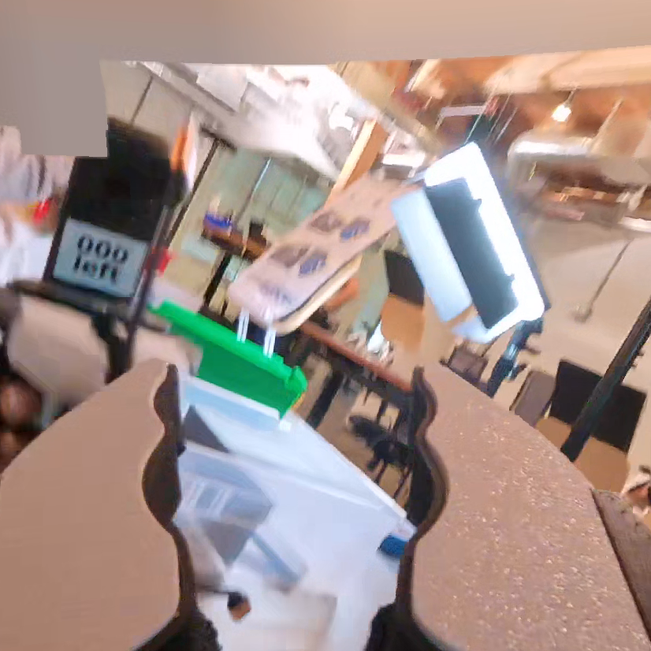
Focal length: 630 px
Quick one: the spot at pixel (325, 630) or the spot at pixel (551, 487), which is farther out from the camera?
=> spot at pixel (325, 630)
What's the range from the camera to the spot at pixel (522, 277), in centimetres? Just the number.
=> 97.3
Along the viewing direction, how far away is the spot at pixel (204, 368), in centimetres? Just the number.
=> 97.6
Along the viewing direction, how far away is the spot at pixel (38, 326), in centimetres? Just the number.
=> 21.1
